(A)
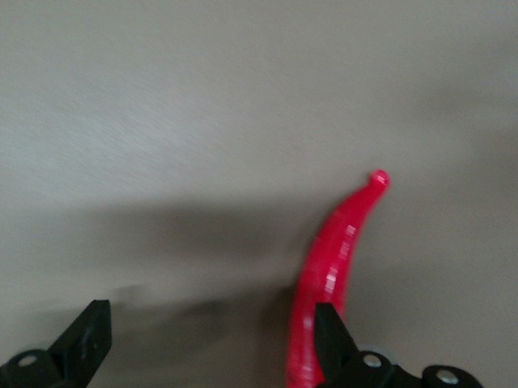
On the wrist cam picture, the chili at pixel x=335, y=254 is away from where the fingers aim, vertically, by 2 centimeters up.
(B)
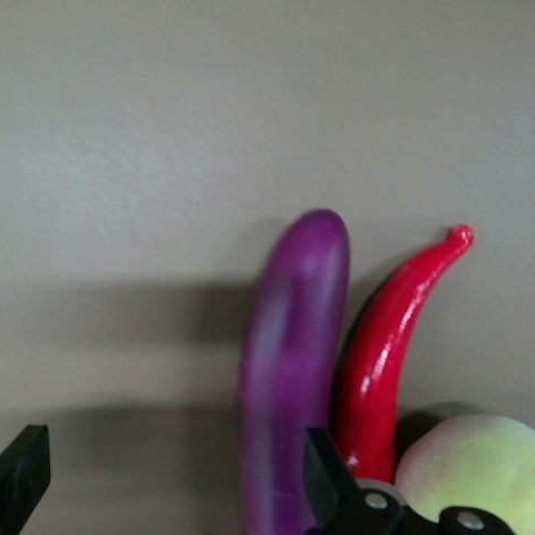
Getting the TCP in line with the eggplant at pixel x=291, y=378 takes 5 centimeters right and 2 centimeters up.
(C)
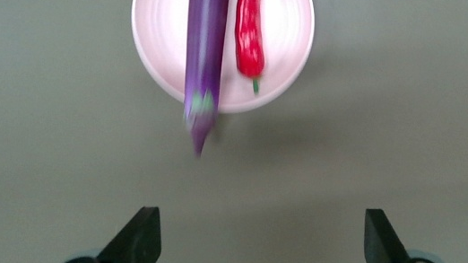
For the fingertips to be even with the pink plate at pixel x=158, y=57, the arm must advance 23 centimeters.
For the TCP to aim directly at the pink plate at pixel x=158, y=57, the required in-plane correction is 13 centimeters left and 7 centimeters up.
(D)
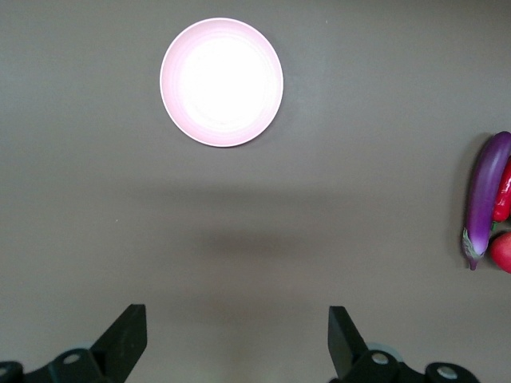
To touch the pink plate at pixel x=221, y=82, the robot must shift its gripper 5 centimeters left, 22 centimeters up and 36 centimeters forward.
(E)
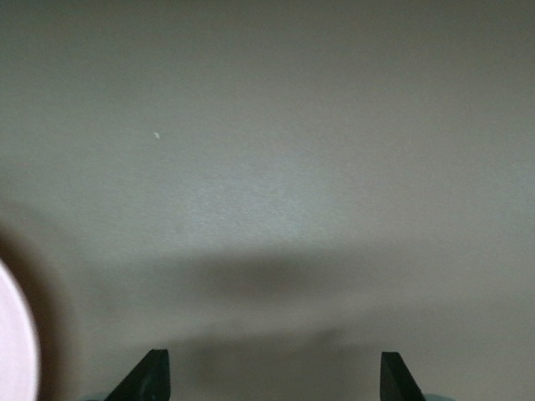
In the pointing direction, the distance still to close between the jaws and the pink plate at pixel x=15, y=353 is 2 centimeters.
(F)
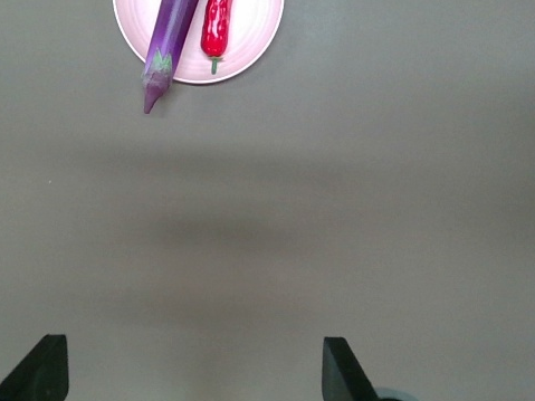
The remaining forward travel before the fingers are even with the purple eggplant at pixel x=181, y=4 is 33 centimeters.
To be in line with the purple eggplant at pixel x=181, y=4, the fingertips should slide 4 centimeters left.
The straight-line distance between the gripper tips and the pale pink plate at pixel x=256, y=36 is 42 centimeters.
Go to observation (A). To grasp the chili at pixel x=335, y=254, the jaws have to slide right.
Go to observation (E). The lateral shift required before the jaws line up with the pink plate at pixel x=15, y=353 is 14 centimeters left.
